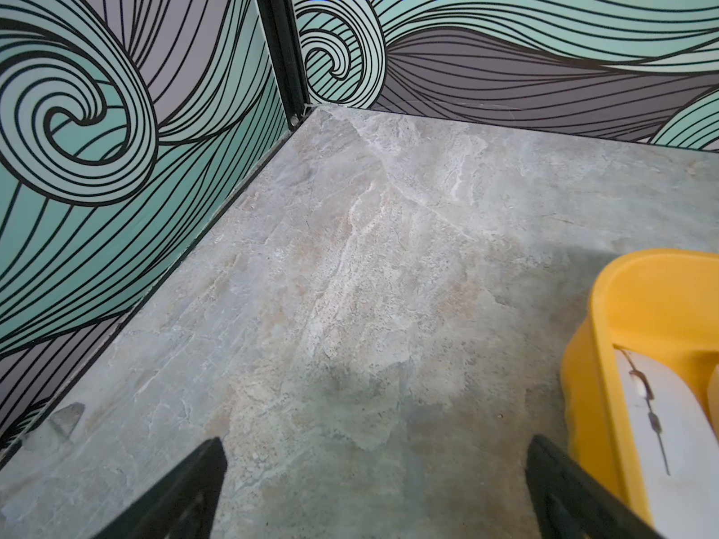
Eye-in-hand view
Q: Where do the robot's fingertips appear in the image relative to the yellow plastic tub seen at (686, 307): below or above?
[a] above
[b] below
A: b
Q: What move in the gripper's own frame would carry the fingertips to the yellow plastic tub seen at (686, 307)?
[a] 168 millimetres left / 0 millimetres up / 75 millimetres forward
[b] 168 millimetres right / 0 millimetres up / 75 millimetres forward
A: b
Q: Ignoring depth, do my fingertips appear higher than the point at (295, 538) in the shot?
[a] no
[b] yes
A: b
